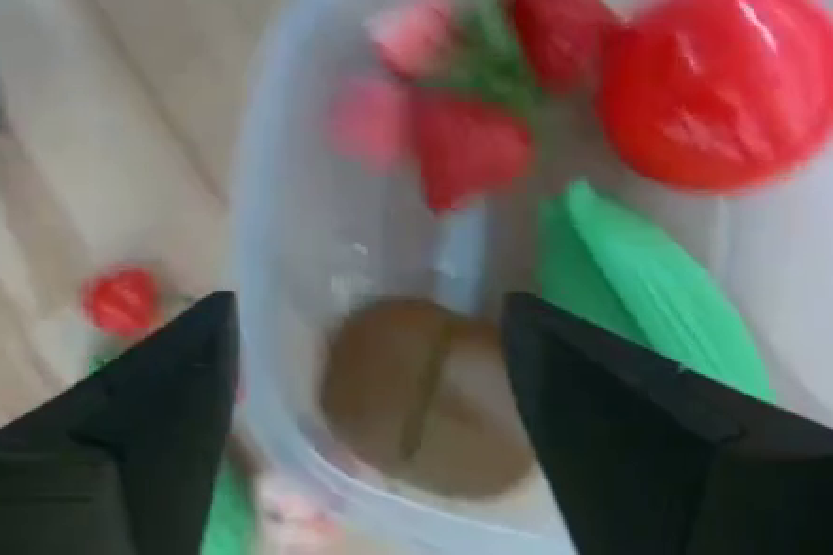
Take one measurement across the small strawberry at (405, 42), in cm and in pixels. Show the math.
Real size ≈ 2.2 cm
Edges: (378, 55), (452, 22)
Apparent size = √((452 - 378)² + (55 - 22)²) = 81 px
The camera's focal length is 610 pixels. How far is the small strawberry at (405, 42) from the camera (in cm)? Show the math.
Depth = focal length · real size / apparent size = 610 · 2.2 / 81 = 16.6 cm
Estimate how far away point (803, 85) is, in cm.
12.6
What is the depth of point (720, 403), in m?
0.066
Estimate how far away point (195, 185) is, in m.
0.214
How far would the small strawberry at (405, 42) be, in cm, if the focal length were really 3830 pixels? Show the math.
Depth = focal length · real size / apparent size = 3830 · 2.2 / 81 = 104.0 cm
